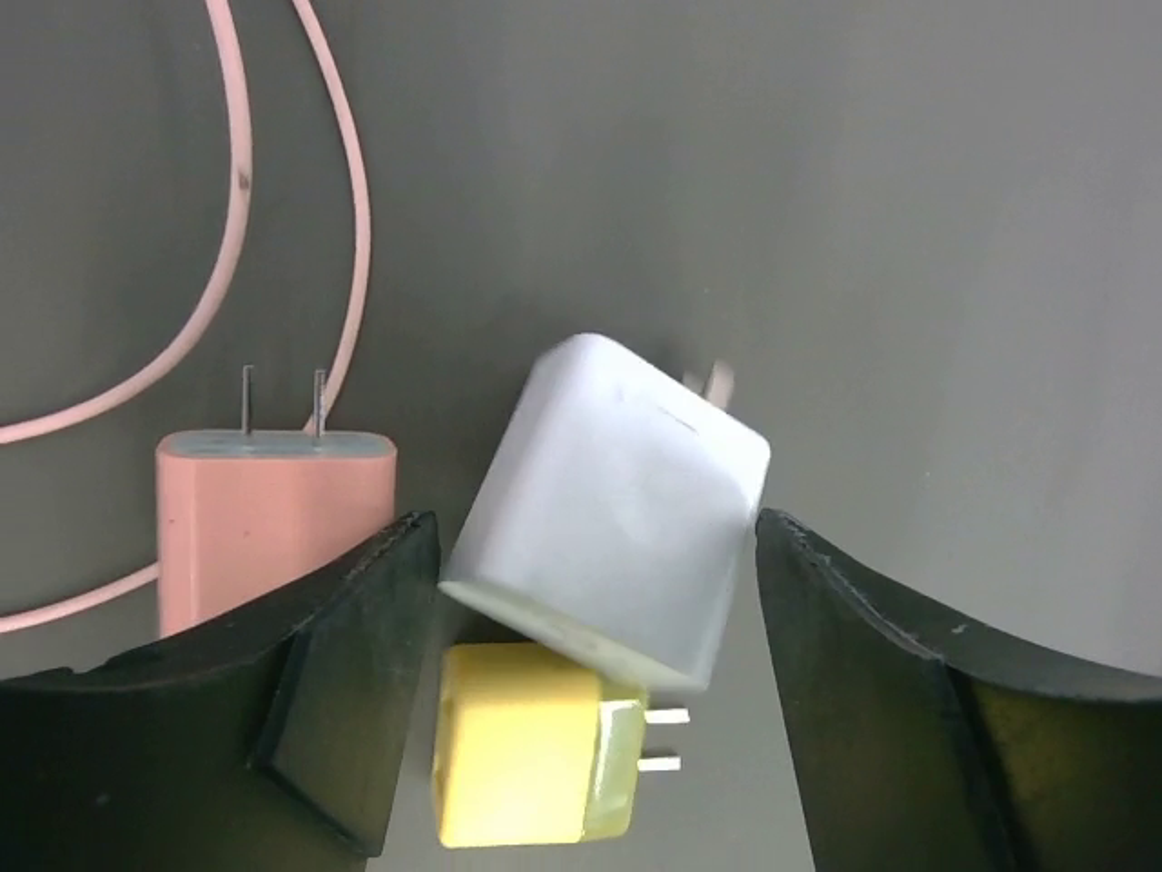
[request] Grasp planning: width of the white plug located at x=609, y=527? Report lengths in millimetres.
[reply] ~53 millimetres.
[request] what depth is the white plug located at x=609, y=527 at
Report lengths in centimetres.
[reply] ~13.2 centimetres.
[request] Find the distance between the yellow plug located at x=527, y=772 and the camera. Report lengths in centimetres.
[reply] ~14.6 centimetres.
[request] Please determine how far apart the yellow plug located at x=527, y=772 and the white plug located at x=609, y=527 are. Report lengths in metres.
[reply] ~0.057 metres.
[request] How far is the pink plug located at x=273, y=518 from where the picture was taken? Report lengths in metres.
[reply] ~0.123 metres.
